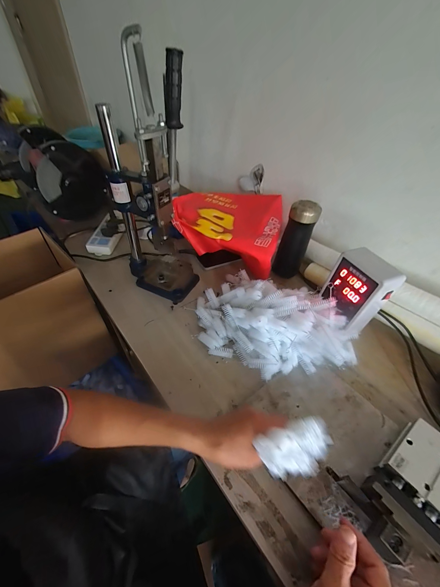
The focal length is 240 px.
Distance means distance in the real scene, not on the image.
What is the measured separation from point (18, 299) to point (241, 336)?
56.3 centimetres

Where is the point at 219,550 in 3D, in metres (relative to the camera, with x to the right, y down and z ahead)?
(-0.006, 0.814, 0.668)

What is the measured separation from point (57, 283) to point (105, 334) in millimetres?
291

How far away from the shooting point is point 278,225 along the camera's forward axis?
2.295 ft

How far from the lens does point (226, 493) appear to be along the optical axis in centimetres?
33.5

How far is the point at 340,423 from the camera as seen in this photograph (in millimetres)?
422

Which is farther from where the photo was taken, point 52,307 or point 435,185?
point 52,307

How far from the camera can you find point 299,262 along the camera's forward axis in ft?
2.31

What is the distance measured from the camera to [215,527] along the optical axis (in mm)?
736

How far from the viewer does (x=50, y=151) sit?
0.73 metres

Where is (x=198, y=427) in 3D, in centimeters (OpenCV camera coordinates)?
(-3.2, 19.5, 32.1)

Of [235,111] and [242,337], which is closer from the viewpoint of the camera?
[242,337]

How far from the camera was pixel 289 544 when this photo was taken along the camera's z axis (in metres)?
0.30

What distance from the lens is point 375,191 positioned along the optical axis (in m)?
0.63

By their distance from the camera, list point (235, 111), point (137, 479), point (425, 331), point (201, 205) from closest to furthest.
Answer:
point (137, 479) → point (425, 331) → point (201, 205) → point (235, 111)

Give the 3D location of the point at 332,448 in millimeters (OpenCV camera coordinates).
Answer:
(185, 265, 389)

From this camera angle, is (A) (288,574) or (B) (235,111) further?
(B) (235,111)

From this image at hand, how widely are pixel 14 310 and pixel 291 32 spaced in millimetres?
1037

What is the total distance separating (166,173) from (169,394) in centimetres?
44.8

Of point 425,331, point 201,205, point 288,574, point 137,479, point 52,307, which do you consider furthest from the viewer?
point 201,205

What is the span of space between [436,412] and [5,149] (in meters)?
2.26

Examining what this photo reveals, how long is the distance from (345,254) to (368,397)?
0.29 metres

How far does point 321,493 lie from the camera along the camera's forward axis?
13.38 inches
